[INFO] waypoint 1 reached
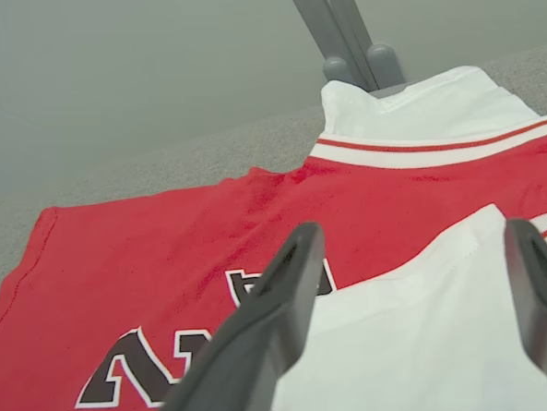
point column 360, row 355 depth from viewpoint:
212 mm
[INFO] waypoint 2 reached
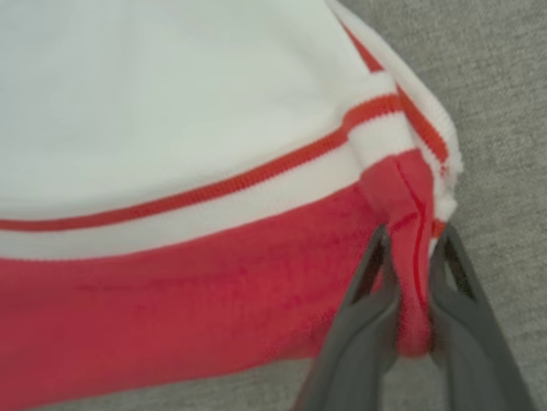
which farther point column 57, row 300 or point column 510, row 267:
point column 57, row 300
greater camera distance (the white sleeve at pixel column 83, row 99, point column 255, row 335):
the white sleeve at pixel column 83, row 99
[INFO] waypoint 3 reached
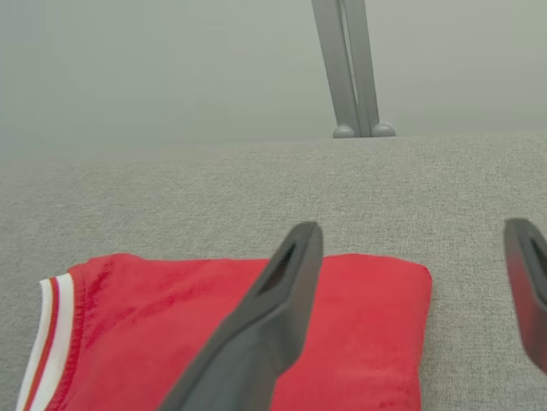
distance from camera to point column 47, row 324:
282 mm
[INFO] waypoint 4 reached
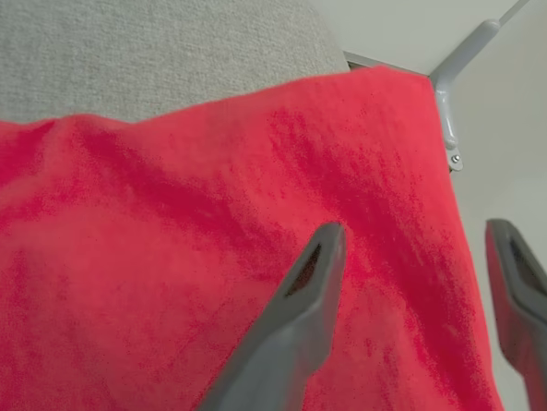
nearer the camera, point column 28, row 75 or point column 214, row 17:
point column 28, row 75
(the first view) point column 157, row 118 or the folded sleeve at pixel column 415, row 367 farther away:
point column 157, row 118
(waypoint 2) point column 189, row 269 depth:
118 mm
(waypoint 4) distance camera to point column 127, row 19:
233 mm
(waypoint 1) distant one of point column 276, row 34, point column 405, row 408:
point column 276, row 34
